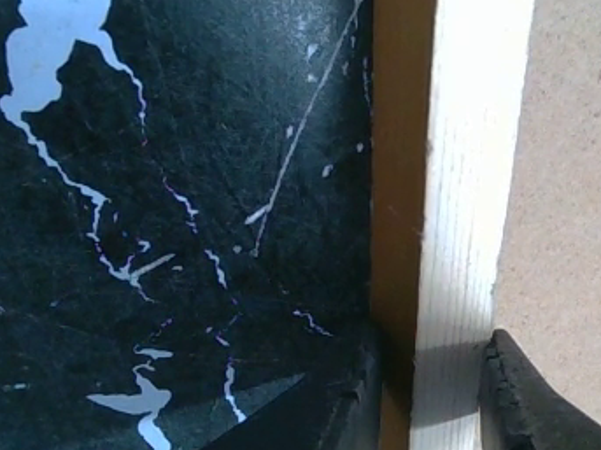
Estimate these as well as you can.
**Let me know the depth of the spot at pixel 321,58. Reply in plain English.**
4.5 inches, roughly.

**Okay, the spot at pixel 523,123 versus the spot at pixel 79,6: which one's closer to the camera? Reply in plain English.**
That's the spot at pixel 79,6.

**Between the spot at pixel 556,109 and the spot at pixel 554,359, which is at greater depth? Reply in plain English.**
That would be the spot at pixel 554,359.

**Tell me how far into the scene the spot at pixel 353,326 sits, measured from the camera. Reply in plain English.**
Approximately 5.5 inches.

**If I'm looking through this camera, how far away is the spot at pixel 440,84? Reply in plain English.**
Looks like 4.2 inches.

